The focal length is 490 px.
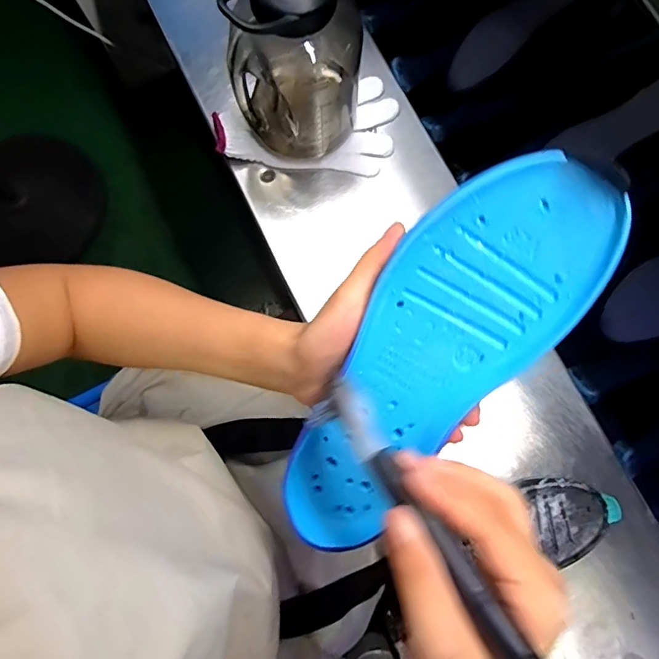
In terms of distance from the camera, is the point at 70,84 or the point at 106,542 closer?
the point at 106,542

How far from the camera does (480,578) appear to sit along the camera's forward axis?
19.7 cm

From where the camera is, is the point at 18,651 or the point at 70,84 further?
the point at 70,84

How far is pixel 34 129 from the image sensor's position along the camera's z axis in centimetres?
135.7

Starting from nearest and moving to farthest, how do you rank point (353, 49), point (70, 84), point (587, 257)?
point (587, 257), point (353, 49), point (70, 84)

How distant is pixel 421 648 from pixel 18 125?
5.271 ft

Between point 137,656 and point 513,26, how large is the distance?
2.466 ft

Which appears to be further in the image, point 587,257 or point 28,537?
point 587,257

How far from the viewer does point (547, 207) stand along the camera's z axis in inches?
9.14

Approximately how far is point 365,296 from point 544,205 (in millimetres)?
99

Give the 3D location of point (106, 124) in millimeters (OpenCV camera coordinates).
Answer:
(-641, -588, 1398)

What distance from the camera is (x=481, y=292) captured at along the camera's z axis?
0.262m

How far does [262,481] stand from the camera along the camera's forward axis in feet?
1.439

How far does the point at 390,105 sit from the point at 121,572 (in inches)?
22.65

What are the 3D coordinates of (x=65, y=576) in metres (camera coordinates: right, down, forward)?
(-0.101, 0.095, 0.186)

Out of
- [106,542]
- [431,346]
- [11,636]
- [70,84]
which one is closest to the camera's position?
[11,636]

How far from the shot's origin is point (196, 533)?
10.99 inches

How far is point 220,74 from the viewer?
2.057ft

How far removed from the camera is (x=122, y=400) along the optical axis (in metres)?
0.498

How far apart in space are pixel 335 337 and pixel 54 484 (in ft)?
0.501

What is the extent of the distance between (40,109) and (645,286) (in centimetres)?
148.3

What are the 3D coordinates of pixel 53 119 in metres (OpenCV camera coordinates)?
(-0.766, -0.585, 1.354)

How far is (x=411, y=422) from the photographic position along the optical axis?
28.5 cm
